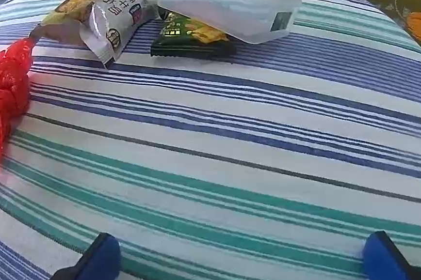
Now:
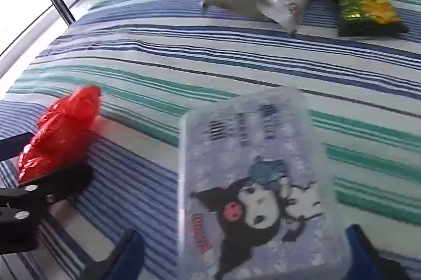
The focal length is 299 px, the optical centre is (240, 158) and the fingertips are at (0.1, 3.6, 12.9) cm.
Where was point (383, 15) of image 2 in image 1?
[208, 33]
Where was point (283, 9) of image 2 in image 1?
[101, 37]
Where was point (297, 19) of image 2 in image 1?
[117, 46]
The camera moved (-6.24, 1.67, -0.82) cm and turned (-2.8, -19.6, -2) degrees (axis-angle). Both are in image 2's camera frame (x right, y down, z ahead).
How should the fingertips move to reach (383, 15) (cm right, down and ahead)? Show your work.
In image 1: (208, 33)
Lens distortion: too large to triangulate
Estimated depth ≈ 17.7 cm
Right of the camera ≈ 10.1 cm
Down from the camera ≈ -10.2 cm
Offset = (right, down, depth) - fingertips = (10.1, -10.2, 17.7) - (0.1, 3.6, 12.9) = (10.0, -13.8, 4.8) cm
If I closed now, would that point be between the fingertips? no
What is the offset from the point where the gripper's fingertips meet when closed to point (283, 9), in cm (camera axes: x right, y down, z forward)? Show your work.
In image 1: (101, 37)
Lens distortion: too large to triangulate
Estimated depth ≈ 20.4 cm
Right of the camera ≈ 3.2 cm
Down from the camera ≈ -11.2 cm
Offset = (right, down, depth) - fingertips = (3.2, -11.2, 20.4) - (0.1, 3.6, 12.9) = (3.1, -14.8, 7.5) cm
If I closed now, would that point be between the fingertips? no
